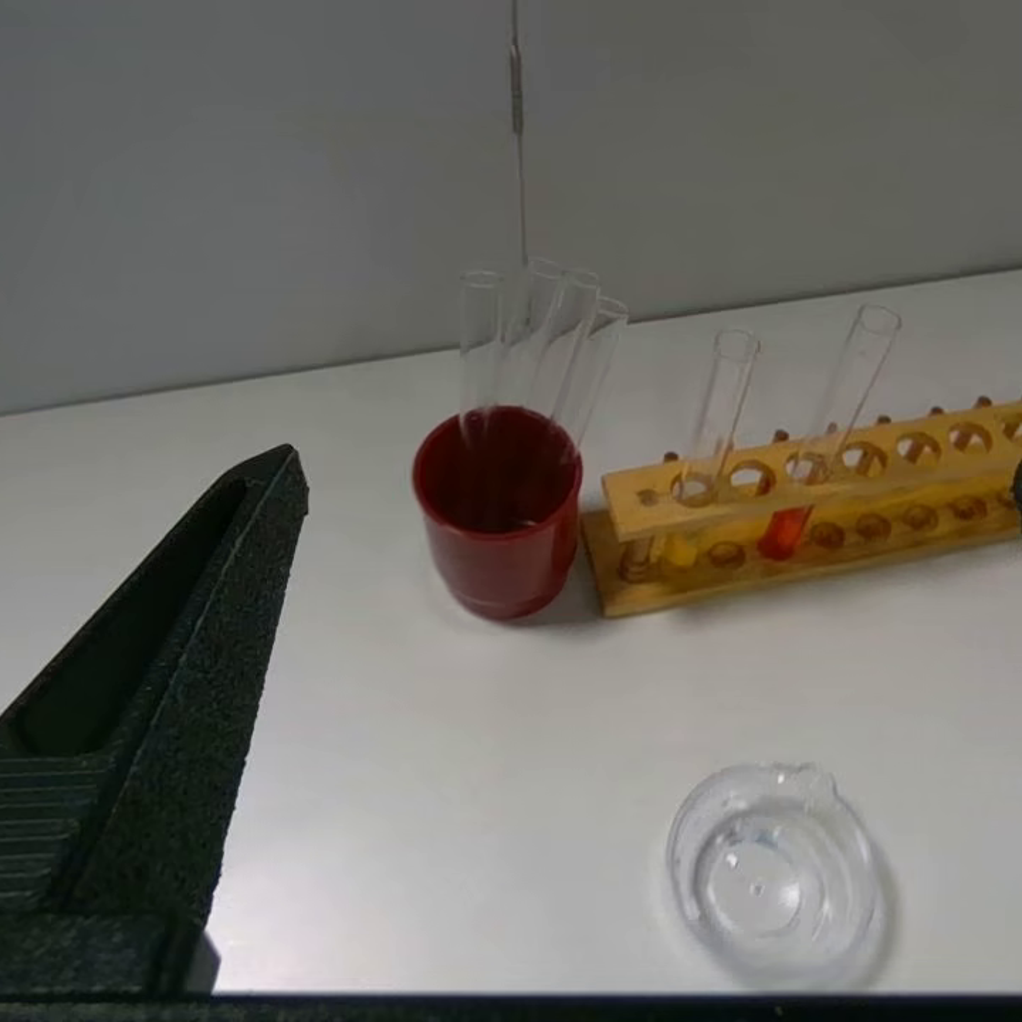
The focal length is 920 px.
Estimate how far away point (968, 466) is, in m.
0.459
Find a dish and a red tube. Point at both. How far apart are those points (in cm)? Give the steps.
Dish: pixel (779, 887), depth ≈ 42.2 cm
Red tube: pixel (788, 528), depth ≈ 49.3 cm
Offset in the image plane ≈ 16.5 cm
Depth offset = 49.3 − 42.2 = 7.1 cm
Distance = √(offset in the image plane² + depth offset²) = √(16.5² + 7.1²) = 18.0 cm
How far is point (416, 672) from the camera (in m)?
0.492
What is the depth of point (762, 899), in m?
0.419
